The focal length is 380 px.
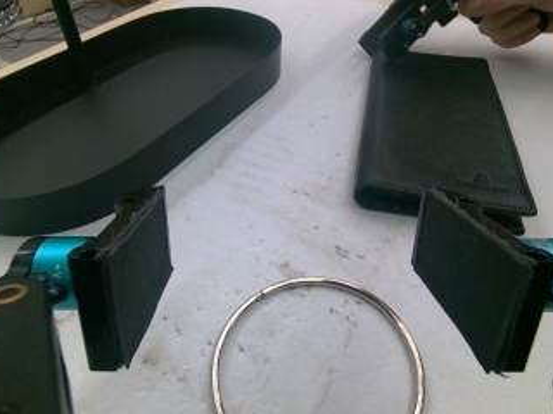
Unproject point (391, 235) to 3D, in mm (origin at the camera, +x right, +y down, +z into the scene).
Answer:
(63, 16, 210)

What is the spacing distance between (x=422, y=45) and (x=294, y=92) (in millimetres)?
166

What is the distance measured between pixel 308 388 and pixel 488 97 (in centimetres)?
25.4

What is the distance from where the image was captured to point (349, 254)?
0.654 ft

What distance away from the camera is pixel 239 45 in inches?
14.66

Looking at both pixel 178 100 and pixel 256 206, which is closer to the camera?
pixel 256 206

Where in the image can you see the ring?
[320, 351]

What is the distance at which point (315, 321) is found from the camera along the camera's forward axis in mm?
172

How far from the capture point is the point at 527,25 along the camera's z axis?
321 millimetres

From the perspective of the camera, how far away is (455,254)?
3.49 inches

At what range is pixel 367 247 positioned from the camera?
203mm

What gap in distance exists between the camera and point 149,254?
0.290 ft

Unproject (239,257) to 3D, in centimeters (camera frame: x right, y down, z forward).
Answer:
(-2.0, 2.7, 19.6)

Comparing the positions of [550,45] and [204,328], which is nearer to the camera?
[204,328]

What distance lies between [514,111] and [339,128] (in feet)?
0.473

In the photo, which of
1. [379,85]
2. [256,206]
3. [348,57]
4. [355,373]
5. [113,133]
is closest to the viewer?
[355,373]

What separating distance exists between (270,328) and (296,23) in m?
0.370

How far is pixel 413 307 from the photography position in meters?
0.179
